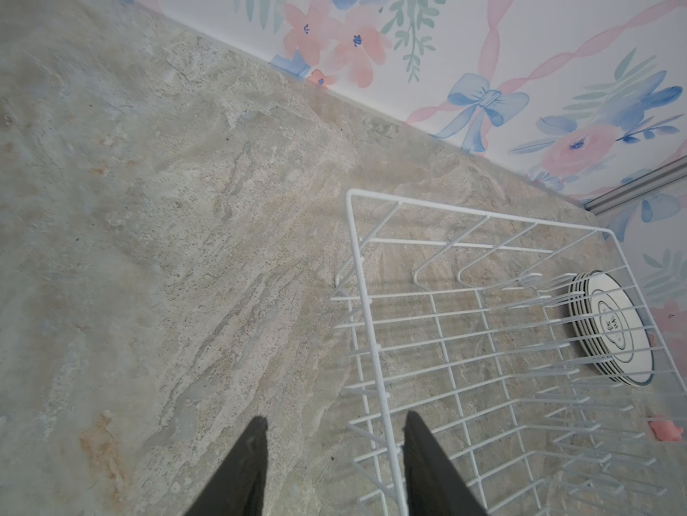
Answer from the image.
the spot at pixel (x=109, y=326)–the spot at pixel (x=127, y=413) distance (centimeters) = 6
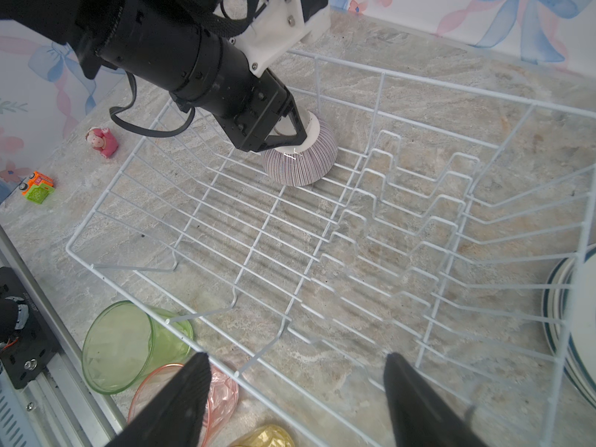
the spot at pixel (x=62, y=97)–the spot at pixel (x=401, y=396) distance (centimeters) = 78
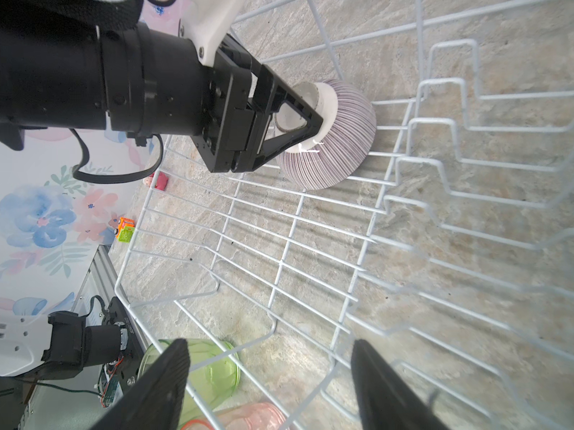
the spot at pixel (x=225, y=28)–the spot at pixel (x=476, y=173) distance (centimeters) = 22
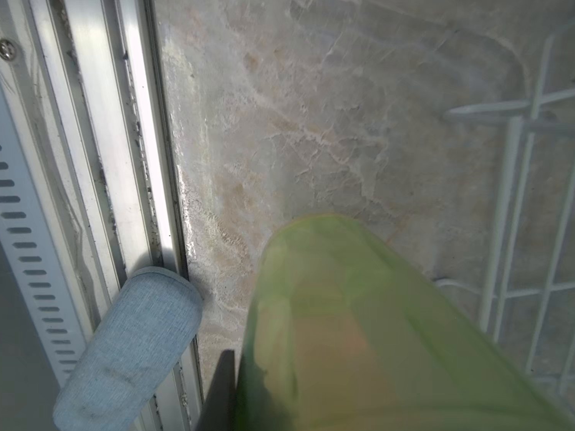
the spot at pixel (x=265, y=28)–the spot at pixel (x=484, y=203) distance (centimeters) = 17
